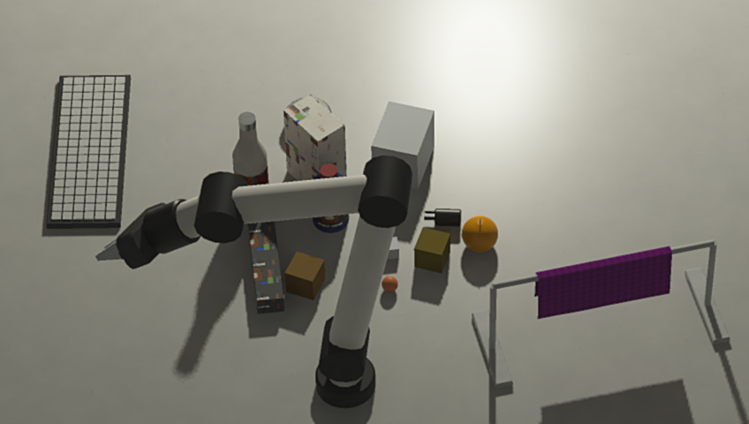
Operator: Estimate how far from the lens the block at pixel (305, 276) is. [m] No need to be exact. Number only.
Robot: 5.2
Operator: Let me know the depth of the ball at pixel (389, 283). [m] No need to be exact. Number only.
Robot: 5.3
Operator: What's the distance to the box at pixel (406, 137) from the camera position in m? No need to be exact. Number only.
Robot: 5.4
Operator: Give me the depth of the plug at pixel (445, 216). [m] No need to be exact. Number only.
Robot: 5.4
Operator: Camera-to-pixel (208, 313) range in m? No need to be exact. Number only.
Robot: 5.3
